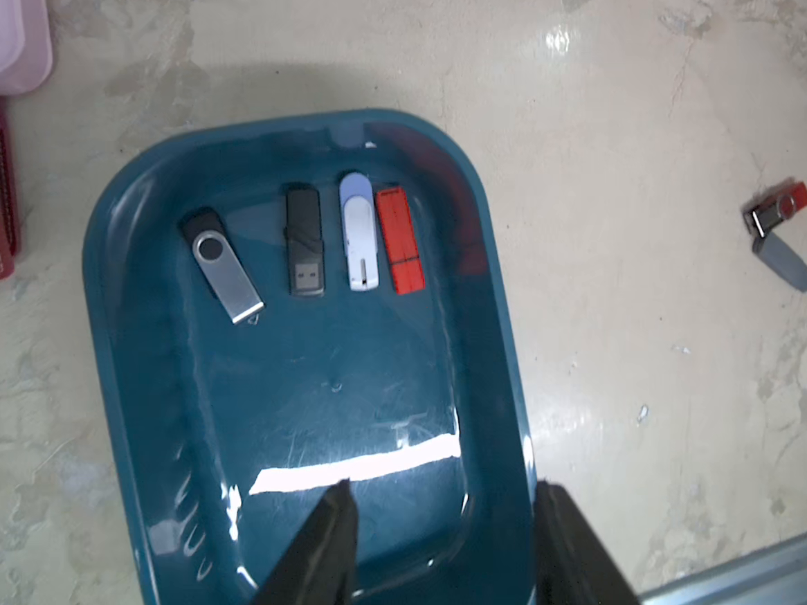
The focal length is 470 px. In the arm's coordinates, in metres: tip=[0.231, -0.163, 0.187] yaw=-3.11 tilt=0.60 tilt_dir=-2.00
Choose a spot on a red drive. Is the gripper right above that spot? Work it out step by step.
Red drive: at (394, 212)
Spot straight below the gripper: (363, 363)
Gap right in the picture ≈ 0.015 m
Gap up in the picture ≈ 0.079 m
Picture right, in the arm's axes = (cos(yaw), sin(yaw)) = (cos(-3.11), sin(-3.11)) = (-1.000, -0.032)
Picture up, in the arm's axes = (-sin(yaw), cos(yaw)) = (0.032, -1.000)
Move = gap right × picture right + gap up × picture up = 0.015 × (-1.000, -0.032) + 0.079 × (0.032, -1.000) = (-0.012, -0.079) m
Goal = tip + move = (0.231, -0.163) + (-0.012, -0.079) = (0.219, -0.242) m
Length of the move = √((-0.012)² + (-0.079)²) = 0.080 m
Lined up (within 0.02 m)? 0.080 ≥ 0.02, so no
